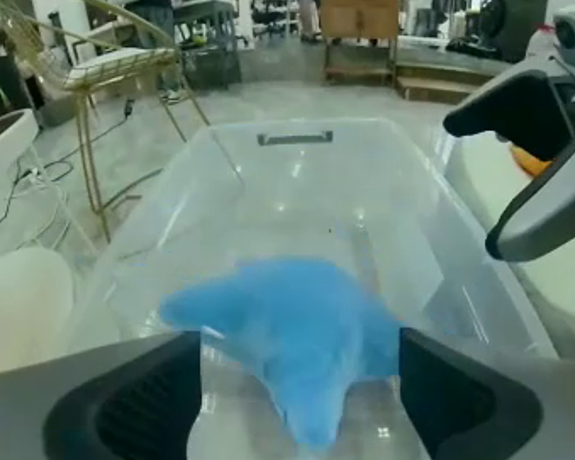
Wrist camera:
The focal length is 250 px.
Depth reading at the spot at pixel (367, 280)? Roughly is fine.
I'd say 0.6 meters.
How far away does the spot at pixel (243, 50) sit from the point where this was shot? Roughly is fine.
Looks like 2.1 meters.
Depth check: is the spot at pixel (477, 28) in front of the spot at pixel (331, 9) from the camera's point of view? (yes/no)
no
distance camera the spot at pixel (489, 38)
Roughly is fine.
Roughly 1.8 meters from the viewpoint.
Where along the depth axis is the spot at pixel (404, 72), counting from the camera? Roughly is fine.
About 1.7 meters.
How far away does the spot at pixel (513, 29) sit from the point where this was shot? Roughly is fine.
Somewhere near 1.5 meters.
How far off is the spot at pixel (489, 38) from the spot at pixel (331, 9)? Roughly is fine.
About 2.0 meters, straight-line.
